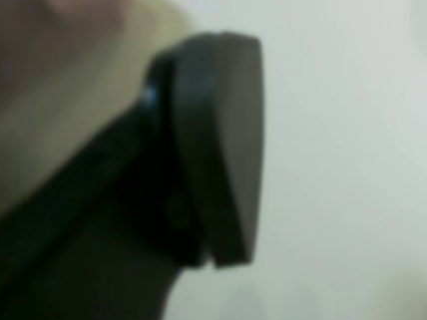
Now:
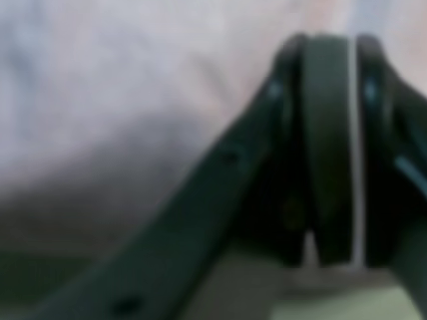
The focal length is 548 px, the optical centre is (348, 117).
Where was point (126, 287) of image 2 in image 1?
on the gripper
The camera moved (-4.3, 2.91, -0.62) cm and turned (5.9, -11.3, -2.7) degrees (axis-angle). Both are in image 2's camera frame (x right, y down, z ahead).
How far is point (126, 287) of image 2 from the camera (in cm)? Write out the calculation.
Match in image 1: it moves with the camera, so can't triangulate
Depth ≈ 6.0 cm
